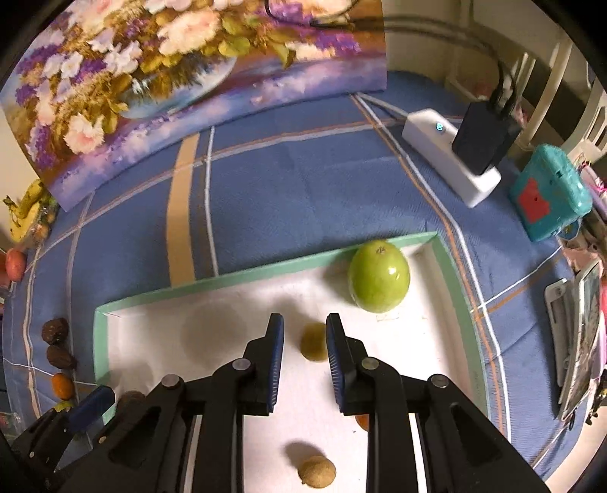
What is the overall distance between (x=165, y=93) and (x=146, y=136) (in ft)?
0.227

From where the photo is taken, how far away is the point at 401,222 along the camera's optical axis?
6.97 inches

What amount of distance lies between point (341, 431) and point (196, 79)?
0.376 meters

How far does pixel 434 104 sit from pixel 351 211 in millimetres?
256

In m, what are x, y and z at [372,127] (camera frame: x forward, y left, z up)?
(0.226, -0.080, 0.151)

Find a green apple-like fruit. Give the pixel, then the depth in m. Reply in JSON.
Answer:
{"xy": [379, 281], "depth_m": 0.119}

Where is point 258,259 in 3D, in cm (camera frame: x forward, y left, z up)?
(17.5, 3.4, 0.0)

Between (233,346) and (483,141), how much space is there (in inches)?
10.03

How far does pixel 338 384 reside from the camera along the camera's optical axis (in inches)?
2.93

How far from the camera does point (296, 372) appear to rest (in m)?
0.144

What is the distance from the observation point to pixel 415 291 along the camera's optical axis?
0.512 ft

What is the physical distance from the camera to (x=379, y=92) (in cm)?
25.8

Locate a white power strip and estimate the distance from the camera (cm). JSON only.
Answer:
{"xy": [448, 156], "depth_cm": 17.4}

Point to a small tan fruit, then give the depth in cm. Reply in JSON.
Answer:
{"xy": [314, 343], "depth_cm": 13.9}

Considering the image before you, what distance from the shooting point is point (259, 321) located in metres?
0.160

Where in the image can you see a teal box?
(550, 193)

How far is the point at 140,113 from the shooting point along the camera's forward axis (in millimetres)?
203

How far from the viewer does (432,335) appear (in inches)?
5.61

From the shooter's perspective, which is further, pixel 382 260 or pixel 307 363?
pixel 307 363

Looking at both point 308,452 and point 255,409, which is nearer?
point 255,409

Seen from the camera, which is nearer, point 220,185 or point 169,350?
point 169,350
